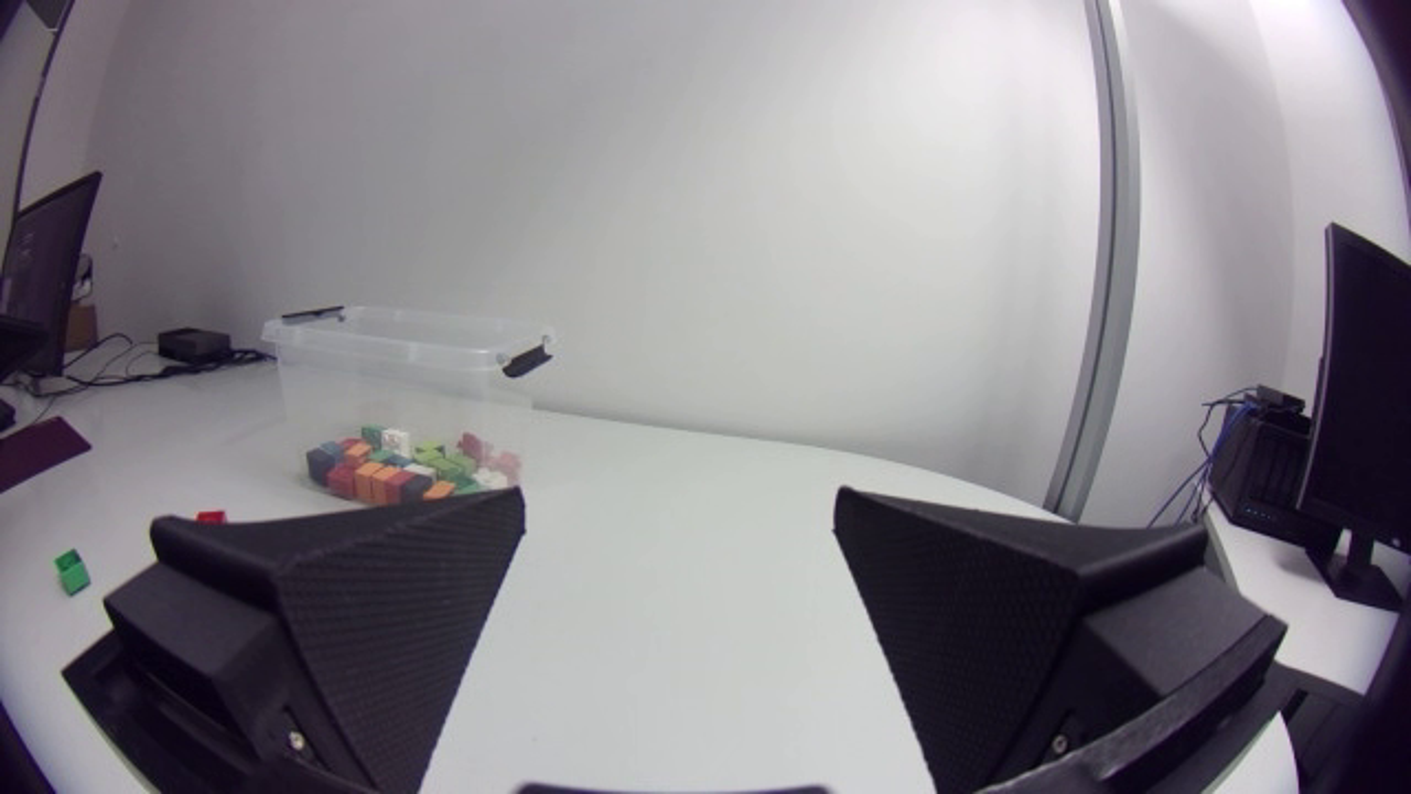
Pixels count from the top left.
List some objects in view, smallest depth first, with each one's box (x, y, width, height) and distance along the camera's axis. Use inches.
- clear plastic storage box: [262, 307, 289, 198]; 15.1 in
- red block: [328, 465, 29, 33]; 16.3 in

